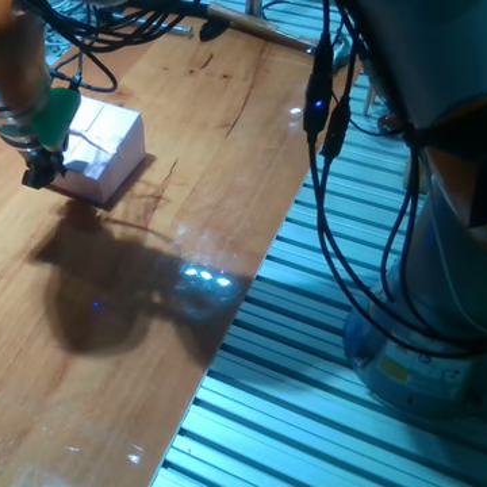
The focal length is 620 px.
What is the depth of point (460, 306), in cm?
65.4
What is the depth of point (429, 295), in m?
0.67
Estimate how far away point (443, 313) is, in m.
0.66
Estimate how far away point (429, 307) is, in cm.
67.2
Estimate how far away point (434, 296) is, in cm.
66.6
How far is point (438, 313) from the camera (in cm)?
66.7
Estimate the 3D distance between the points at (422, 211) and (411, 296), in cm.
9.5
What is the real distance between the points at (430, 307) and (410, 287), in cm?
3.0
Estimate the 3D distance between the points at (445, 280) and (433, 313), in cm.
3.8
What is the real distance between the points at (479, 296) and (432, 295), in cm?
4.5
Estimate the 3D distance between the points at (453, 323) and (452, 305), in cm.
2.2
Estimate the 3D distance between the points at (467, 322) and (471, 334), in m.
0.02
